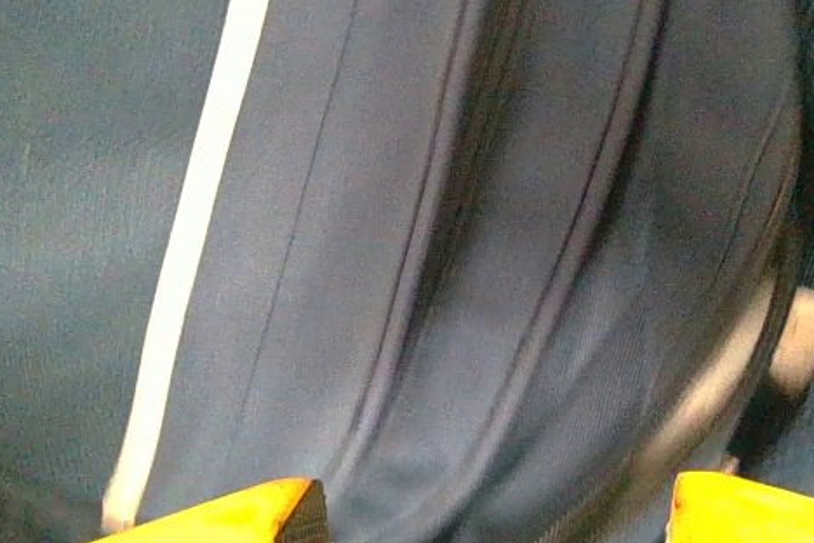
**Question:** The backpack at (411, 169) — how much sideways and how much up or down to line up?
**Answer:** left: 17 mm / up: 26 mm

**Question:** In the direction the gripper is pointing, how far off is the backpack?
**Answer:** approx. 69 mm

